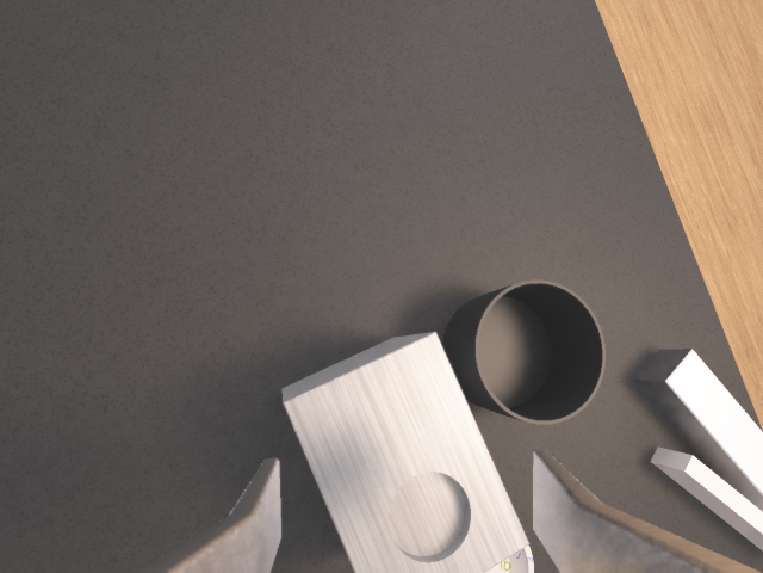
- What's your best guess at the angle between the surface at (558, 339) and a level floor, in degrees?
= 88
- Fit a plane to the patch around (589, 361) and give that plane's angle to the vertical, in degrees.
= 0
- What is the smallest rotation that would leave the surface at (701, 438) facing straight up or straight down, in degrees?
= 90
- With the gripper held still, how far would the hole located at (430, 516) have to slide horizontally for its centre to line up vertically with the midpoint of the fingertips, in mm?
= 31
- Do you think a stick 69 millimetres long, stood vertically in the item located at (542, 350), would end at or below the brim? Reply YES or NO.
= NO
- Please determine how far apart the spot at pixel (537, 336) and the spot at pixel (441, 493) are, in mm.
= 121
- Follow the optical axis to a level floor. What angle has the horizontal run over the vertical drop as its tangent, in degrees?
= 15
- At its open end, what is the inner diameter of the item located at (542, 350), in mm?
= 65
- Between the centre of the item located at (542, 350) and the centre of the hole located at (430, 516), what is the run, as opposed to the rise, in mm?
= 89
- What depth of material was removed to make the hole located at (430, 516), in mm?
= 6
